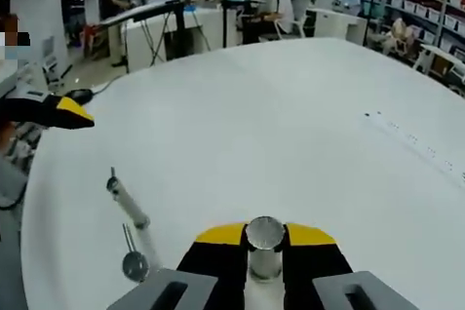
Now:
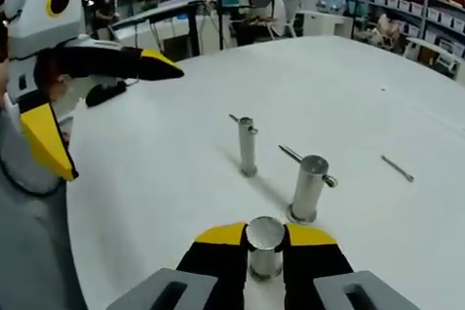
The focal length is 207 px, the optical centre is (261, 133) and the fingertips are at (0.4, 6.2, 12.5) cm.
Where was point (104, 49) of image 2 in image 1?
[31, 100]
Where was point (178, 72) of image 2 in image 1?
[90, 122]
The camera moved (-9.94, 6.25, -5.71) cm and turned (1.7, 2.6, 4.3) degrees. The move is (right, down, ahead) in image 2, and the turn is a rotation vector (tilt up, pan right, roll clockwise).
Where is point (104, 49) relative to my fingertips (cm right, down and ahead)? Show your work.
In image 1: (31, 100)
Lens distortion: too large to triangulate
Depth by eye: about 14.1 cm
Right of the camera: about -14.7 cm
Down from the camera: about -8.0 cm
From the fingertips = (right, down, depth) - fingertips = (-14.7, -8.0, 14.1) - (0.4, 6.2, 12.5) = (-15.1, -14.2, 1.6) cm
Between the fingers? no
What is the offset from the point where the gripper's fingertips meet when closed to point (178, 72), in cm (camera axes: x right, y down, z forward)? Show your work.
In image 1: (90, 122)
Lens distortion: too large to triangulate
Depth by eye: about 18.6 cm
Right of the camera: about -8.1 cm
Down from the camera: about -6.0 cm
From the fingertips = (right, down, depth) - fingertips = (-8.1, -6.0, 18.6) - (0.4, 6.2, 12.5) = (-8.5, -12.2, 6.1) cm
Between the fingers? no
